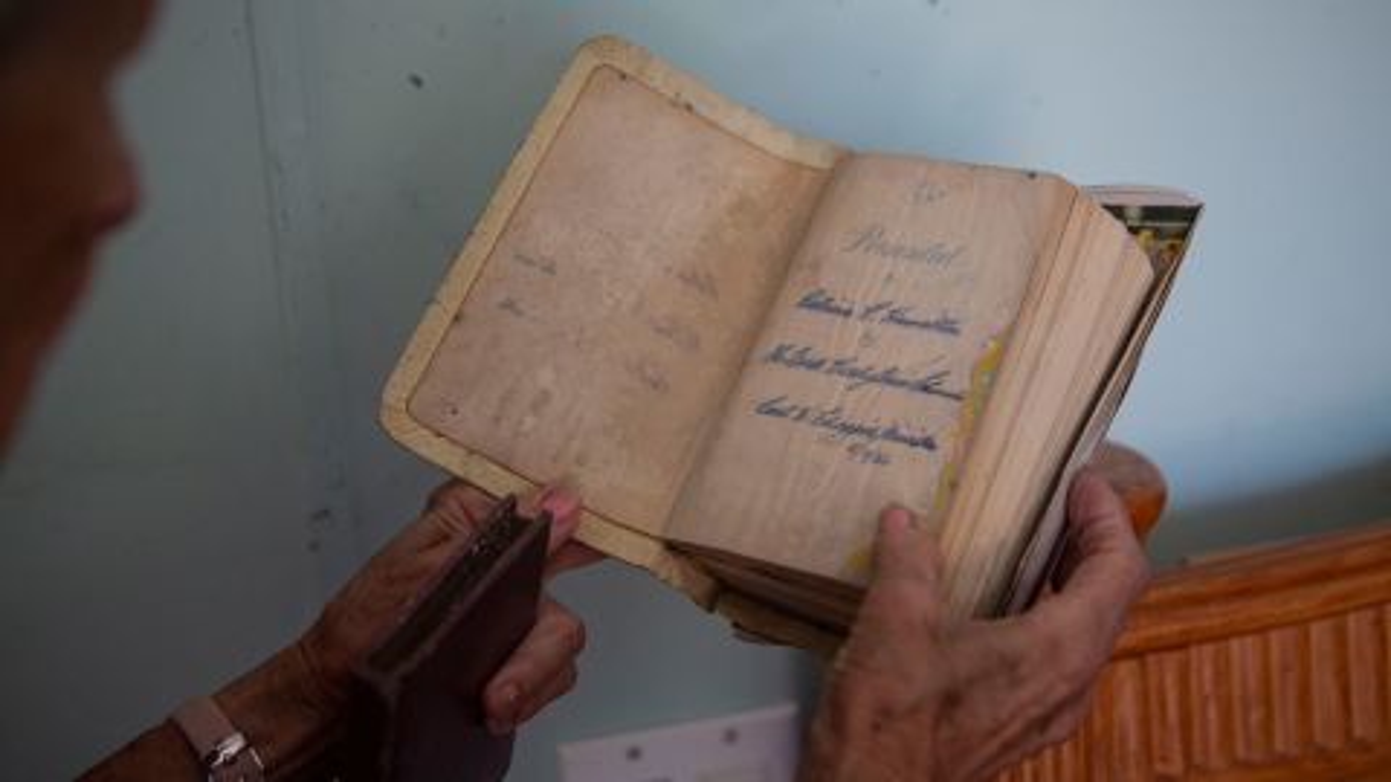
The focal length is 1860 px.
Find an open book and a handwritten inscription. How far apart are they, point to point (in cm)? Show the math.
Open book: at (783, 346), depth ≈ 58.8 cm
Handwritten inscription: at (859, 372), depth ≈ 57.4 cm
Offset in the image plane ≈ 2.4 cm
Depth offset = 58.8 - 57.4 = 1.4 cm
Total distance = √(offset in the image plane² + depth offset²) = √(2.4² + 1.4²) = 2.8 cm
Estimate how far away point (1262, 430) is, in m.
0.842
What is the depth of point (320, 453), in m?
0.704
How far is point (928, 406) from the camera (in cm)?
56.3
